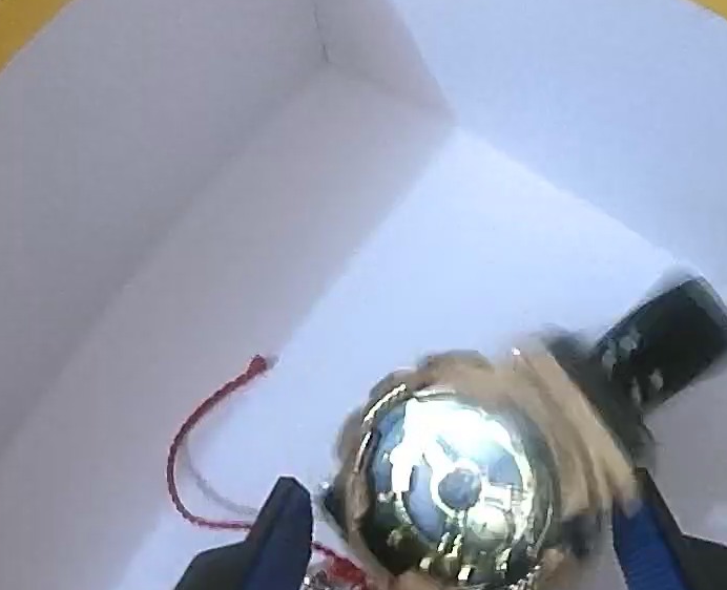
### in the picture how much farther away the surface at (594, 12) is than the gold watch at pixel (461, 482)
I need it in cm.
2.4 centimeters

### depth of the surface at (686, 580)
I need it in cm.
7.6 centimeters

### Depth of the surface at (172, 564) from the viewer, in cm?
16.6 centimeters

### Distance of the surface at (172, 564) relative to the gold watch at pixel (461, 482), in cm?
10.7 centimeters

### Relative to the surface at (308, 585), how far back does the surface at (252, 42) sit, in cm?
2.6 centimeters

